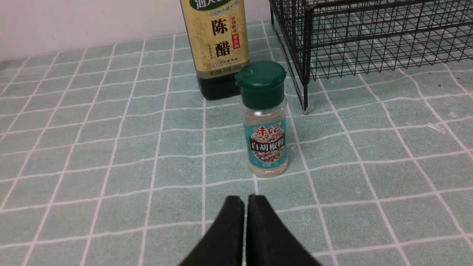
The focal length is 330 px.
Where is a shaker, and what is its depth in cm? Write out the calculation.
Pixel: (264, 120)
Endpoints: (243, 119), (286, 118)
Size in the image = √((286 - 243)² + (119 - 118)²) = 43 px
Actual size ≈ 3.4 cm
Distance from the camera = focal length · actual size / size in the image = 330 · 3.4 / 43 = 26.1 cm
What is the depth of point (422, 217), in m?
0.262
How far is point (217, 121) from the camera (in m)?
0.372
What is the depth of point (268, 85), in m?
0.235
